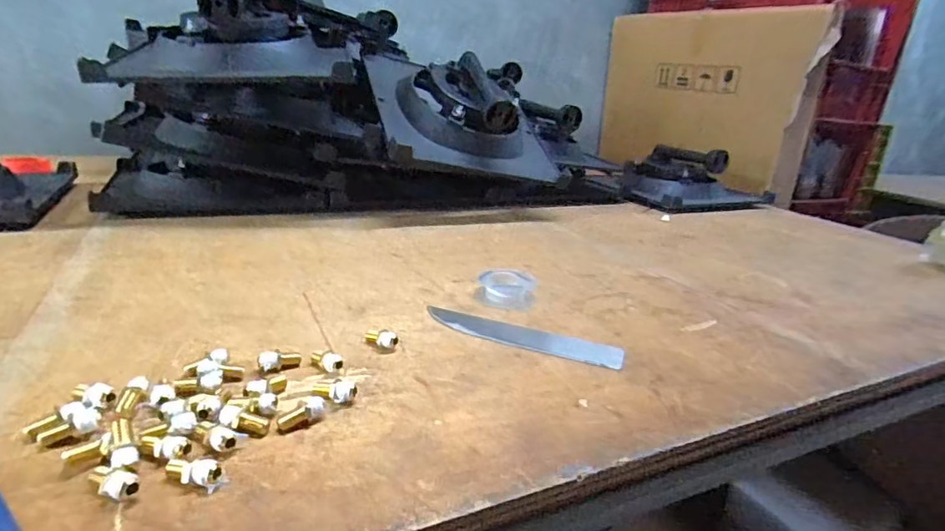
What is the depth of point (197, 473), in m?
0.26
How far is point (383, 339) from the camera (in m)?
0.41
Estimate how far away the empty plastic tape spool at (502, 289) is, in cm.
54.0
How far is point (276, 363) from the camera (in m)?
0.37
